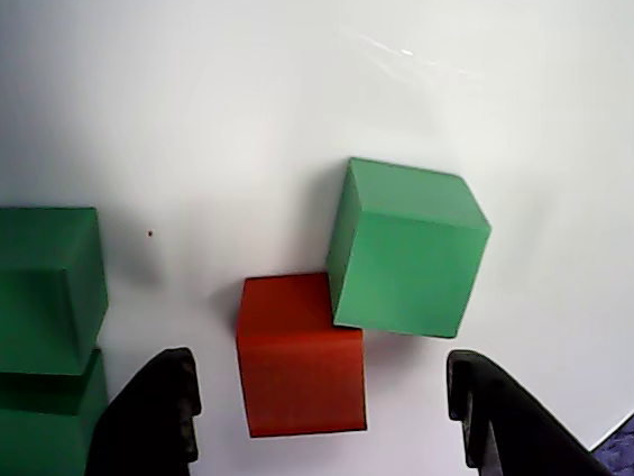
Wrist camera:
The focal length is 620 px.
what is distance of the surface at (x=426, y=405) to the camera
A: 13.2 cm
B: 20.2 cm
A
what is distance of the white plate located at (x=212, y=102) to the camera
A: 10.5 cm
B: 22.6 cm
A
what is distance of the green cube located at (x=407, y=248) to the camera
A: 5.9 cm
B: 9.3 cm
B
what is distance of the surface at (x=205, y=159) to the camera
A: 6.6 cm
B: 18.2 cm
C: 11.0 cm
D: 4.0 cm
C
what is distance of the surface at (x=402, y=173) to the camera
A: 17.6 cm
B: 6.4 cm
C: 3.9 cm
D: 10.6 cm
D
what is distance of the surface at (x=581, y=37) to the camera
A: 5.6 cm
B: 3.1 cm
C: 9.8 cm
D: 1.8 cm
C
Is the surface at (x=110, y=11) less than 7 cm from the camera?
A: No
B: Yes
A
Please tell me the depth of the surface at (x=612, y=1) as seen from the camera.
A: 2.5 cm
B: 3.9 cm
C: 6.1 cm
D: 9.5 cm
D
